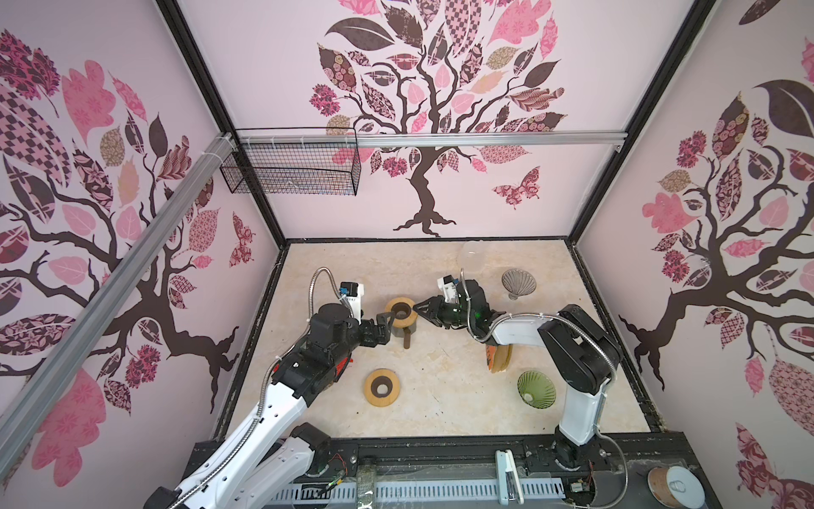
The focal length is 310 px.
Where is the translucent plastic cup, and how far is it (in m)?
(473, 255), 1.153 m
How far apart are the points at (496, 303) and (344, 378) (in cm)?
54.4
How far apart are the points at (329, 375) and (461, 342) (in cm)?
50.4
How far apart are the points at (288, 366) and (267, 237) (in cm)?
78.6
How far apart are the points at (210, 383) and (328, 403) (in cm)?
32.7
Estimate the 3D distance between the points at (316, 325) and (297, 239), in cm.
81.1
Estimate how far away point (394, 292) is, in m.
1.071
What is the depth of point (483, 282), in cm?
111.3
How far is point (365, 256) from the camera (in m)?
1.176
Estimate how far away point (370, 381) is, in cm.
85.7
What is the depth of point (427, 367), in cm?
90.3
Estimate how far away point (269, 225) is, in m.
1.154
